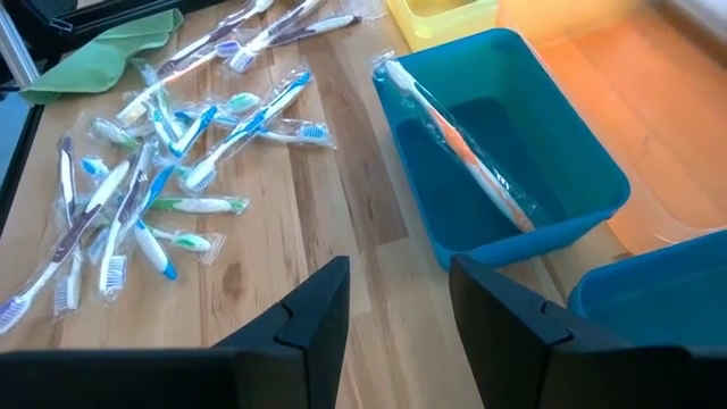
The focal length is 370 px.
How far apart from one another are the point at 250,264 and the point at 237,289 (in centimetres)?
2.2

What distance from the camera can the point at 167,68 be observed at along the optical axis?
1.493ft

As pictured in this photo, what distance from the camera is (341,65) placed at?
420mm

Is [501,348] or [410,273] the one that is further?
[410,273]

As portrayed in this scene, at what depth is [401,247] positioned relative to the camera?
11.64 inches

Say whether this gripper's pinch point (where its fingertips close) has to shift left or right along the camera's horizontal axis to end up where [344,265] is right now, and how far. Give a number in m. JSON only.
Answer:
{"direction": "left", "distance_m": 0.017}

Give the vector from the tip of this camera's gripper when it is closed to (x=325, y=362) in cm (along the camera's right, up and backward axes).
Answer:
(-1.9, -1.2, 3.8)

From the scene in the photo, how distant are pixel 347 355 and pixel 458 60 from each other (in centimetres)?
25.9

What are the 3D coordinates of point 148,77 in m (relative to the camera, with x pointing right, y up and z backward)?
(-0.276, 0.156, -0.452)

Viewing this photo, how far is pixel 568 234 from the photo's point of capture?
23.7cm

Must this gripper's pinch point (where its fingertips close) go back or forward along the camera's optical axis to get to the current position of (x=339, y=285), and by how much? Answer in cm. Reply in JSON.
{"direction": "back", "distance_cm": 2.6}

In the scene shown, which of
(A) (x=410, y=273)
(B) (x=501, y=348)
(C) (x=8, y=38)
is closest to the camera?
(B) (x=501, y=348)

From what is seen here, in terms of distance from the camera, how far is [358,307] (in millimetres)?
277

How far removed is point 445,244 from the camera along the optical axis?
0.289 metres

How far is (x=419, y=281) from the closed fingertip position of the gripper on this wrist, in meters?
0.177

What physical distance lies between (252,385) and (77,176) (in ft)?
1.484

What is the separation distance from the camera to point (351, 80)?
1.324 ft

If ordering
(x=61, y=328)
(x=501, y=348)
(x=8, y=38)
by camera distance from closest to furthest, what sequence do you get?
(x=501, y=348)
(x=61, y=328)
(x=8, y=38)

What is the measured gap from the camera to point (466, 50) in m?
0.317

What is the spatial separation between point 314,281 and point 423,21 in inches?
12.77

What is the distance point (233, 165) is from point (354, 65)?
6.86 inches

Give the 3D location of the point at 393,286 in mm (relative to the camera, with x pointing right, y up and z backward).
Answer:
(17, -63, -280)

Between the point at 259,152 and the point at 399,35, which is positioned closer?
the point at 259,152

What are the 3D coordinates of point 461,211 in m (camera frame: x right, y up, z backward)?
(0.074, -0.006, -0.300)

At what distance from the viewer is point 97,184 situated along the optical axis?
36.4 cm

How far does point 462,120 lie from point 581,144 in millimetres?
117

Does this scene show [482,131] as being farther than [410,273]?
Yes
